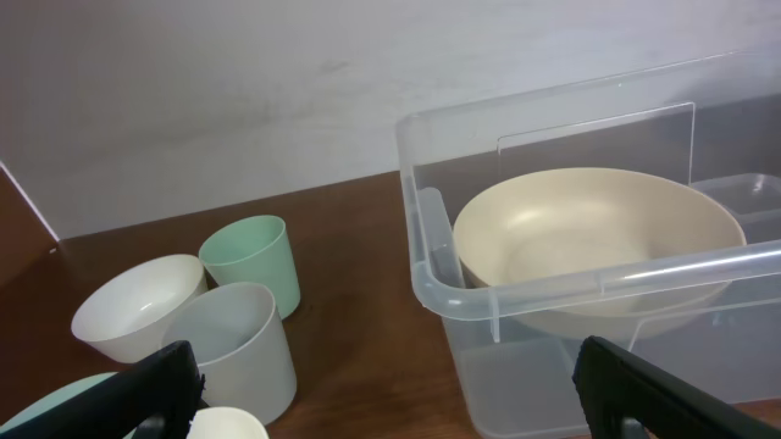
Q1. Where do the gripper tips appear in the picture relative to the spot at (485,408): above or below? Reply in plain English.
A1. In the picture, the gripper tips are above the spot at (485,408).

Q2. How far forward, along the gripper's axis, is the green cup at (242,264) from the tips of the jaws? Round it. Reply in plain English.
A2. The forward distance from the fingertips along the gripper's pointing direction to the green cup at (242,264) is 0.20 meters.

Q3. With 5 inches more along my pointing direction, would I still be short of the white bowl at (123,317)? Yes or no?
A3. Yes

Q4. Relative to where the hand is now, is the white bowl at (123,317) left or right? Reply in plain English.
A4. In this image, the white bowl at (123,317) sits on the gripper's left.

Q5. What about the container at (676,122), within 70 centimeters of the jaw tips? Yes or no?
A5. Yes

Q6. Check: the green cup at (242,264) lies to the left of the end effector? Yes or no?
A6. Yes

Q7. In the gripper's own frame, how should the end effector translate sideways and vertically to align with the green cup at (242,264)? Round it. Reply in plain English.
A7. The sideways and vertical offset from the gripper's axis to the green cup at (242,264) is 0.12 meters left and 0.10 meters down.

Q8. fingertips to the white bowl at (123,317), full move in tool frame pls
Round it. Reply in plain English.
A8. The hand-frame displacement from the fingertips to the white bowl at (123,317) is 0.27 meters left, 0.19 meters down and 0.24 meters forward.

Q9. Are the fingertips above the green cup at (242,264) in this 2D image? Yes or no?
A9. No.

